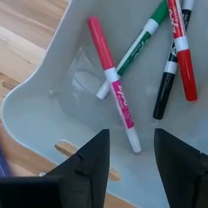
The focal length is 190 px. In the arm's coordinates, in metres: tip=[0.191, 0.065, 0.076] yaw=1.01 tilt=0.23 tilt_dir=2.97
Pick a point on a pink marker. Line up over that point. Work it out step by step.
Pink marker: pixel (111, 86)
Spot straight below the gripper: (134, 110)
Gap right in the image ≈ -0.021 m
Gap up in the image ≈ 0.024 m
Image right, in the arm's axes = (cos(yaw), sin(yaw)) = (cos(1.01), sin(1.01)) = (0.532, 0.847)
Image up, in the arm's axes = (-sin(yaw), cos(yaw)) = (-0.847, 0.532)
Move = gap right × image right + gap up × image up = -0.021 × (0.532, 0.847) + 0.024 × (-0.847, 0.532) = (-0.032, -0.005) m
Goal = tip + move = (0.191, 0.065) + (-0.032, -0.005) = (0.159, 0.060) m
Length of the move = √((-0.032)² + (-0.005)²) = 0.032 m
Lined up already (within 0.02 m)? 0.032 ≥ 0.02, so no
